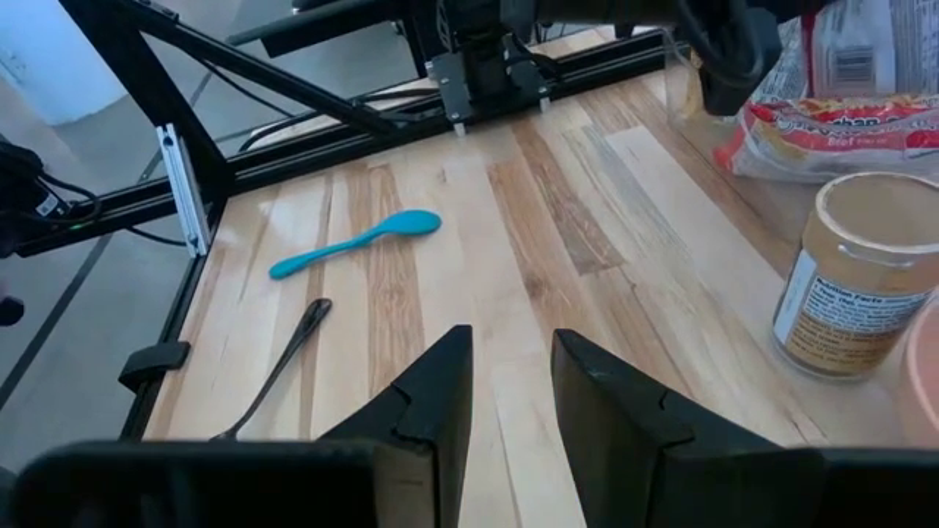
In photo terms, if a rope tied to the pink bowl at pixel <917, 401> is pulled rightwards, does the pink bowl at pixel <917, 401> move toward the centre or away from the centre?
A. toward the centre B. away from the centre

B

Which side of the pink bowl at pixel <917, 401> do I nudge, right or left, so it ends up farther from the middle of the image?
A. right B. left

B

